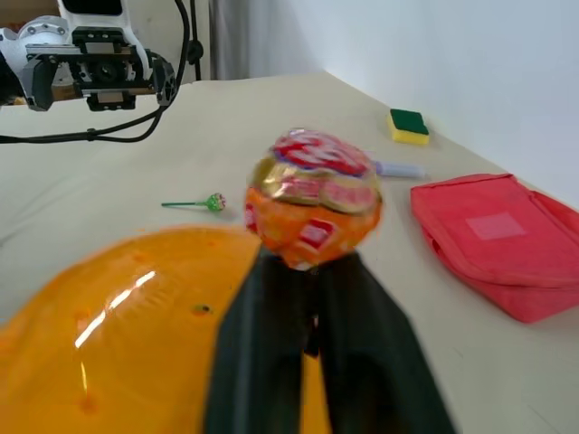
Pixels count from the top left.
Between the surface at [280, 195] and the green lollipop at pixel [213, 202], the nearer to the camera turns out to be the surface at [280, 195].
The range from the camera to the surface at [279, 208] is 0.065 m.
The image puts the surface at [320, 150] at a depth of 0.070 m.
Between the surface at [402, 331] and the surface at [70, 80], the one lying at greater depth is the surface at [70, 80].
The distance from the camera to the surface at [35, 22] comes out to 0.308 m.
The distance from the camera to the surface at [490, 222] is 0.478 m.
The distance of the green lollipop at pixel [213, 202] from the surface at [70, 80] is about 0.229 m.
